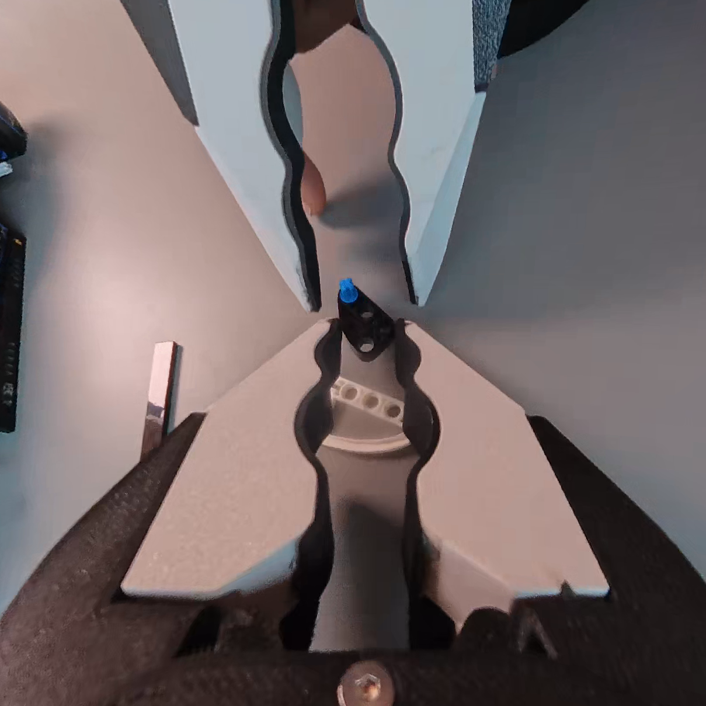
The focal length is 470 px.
Tell me the distance from the camera to point [371, 601]. Answer in cm. Digits only. 13.5
Camera-to-point [178, 23] range in cm? Digits only. 11.8
Estimate how far point [371, 601] lies from point [178, 23] in the physical scene. Answer in cm. Digits only. 16.0
distance camera point [501, 280]
Answer in cm. Digits only. 16.3
what's the real distance point [33, 78] to point [501, 280]
Answer in cm. Digits only. 28.7
How far does the camera sit from point [522, 446] in cm? Digits only. 8.6
nearer the camera? point [85, 415] or point [544, 639] point [544, 639]
Point [522, 446] is how far from point [85, 415] in cm? Digits only. 16.7
